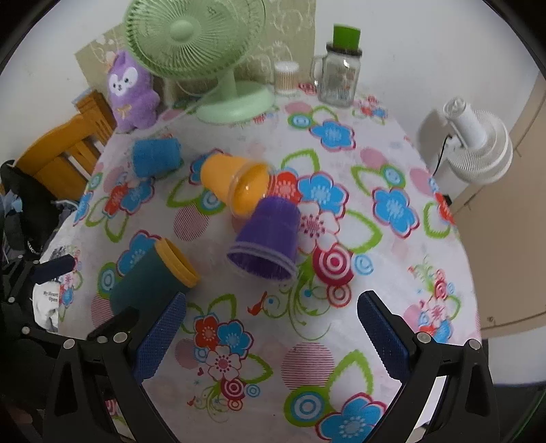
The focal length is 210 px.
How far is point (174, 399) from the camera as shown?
174 millimetres

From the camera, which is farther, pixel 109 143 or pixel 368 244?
pixel 109 143

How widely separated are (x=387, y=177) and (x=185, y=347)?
1.236 feet

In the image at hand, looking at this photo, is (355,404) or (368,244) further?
(368,244)

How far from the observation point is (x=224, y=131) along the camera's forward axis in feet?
1.17

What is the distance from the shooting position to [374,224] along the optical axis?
10.25 inches

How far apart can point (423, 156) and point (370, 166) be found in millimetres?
677

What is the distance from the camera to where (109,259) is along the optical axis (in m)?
0.26

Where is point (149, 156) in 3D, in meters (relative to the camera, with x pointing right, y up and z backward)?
(-0.191, 0.121, -0.274)

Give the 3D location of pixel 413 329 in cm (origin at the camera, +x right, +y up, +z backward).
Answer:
(17.7, -12.0, -19.7)

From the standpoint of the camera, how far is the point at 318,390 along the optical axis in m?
0.18

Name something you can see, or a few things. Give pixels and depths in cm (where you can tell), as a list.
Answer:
- purple plush toy [131, 92]: 30.7 cm
- white fan [474, 147]
- green desk fan [208, 61]: 22.3 cm
- blue cup [155, 157]: 27.9 cm
- green lid [346, 37]
- purple cup [266, 239]: 18.5 cm

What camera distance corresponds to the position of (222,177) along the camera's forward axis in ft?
0.76

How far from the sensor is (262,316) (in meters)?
0.22

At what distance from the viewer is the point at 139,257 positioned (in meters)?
0.26

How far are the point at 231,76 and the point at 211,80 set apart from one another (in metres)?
0.14

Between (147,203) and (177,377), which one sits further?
(147,203)

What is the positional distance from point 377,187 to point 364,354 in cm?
23.4
